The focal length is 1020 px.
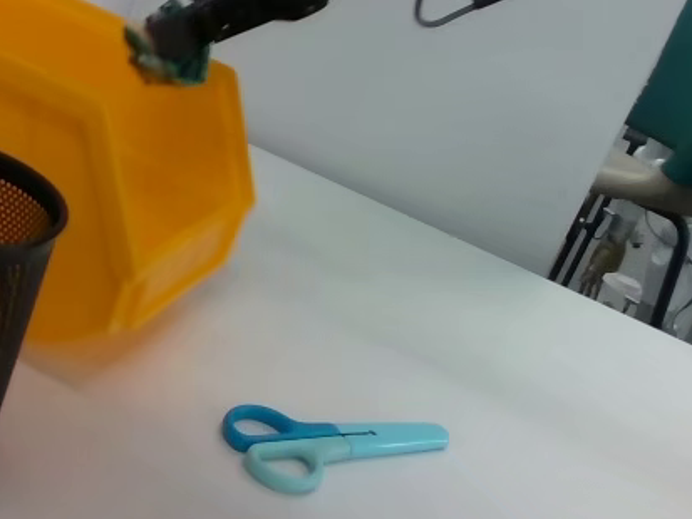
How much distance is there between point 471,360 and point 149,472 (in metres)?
0.259

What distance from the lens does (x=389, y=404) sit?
51.9cm

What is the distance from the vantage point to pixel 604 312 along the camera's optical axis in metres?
0.777

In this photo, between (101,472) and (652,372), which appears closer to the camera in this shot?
(101,472)

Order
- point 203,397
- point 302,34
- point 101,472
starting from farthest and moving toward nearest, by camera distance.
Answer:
point 302,34 > point 203,397 > point 101,472

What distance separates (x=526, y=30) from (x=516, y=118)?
2.63 inches

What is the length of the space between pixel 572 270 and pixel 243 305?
6.786ft

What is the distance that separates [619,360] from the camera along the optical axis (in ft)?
2.284

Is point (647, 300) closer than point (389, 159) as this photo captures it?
No

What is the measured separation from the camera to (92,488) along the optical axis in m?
0.377

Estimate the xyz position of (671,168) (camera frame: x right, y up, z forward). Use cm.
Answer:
(42.0, 11.9, 132.9)

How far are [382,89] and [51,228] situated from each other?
0.507 meters

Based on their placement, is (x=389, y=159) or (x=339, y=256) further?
(x=389, y=159)

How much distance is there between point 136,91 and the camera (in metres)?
0.515

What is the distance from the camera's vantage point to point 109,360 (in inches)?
18.02

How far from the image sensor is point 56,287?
1.378 ft

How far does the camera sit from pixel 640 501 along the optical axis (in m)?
0.529

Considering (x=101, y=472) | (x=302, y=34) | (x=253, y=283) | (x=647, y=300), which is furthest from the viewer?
(x=647, y=300)

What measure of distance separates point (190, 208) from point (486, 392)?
195 millimetres

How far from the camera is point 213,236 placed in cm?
49.3

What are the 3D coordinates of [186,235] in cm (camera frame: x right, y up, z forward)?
(-7.1, 1.1, 45.5)

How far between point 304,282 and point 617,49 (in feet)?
1.037

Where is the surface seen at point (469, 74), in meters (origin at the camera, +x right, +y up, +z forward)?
(0.096, 0.144, 0.786)
